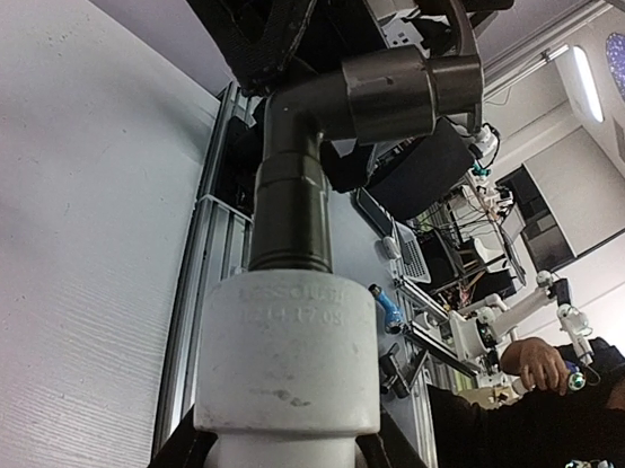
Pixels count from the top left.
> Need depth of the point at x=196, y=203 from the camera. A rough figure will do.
around 51 cm
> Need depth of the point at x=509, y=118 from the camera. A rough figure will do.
around 425 cm
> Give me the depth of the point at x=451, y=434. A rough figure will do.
around 84 cm
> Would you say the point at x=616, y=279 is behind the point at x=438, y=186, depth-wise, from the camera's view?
yes
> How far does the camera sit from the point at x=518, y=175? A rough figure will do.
around 496 cm
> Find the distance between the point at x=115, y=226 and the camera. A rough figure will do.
around 38 cm
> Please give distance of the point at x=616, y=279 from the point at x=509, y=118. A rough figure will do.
around 234 cm
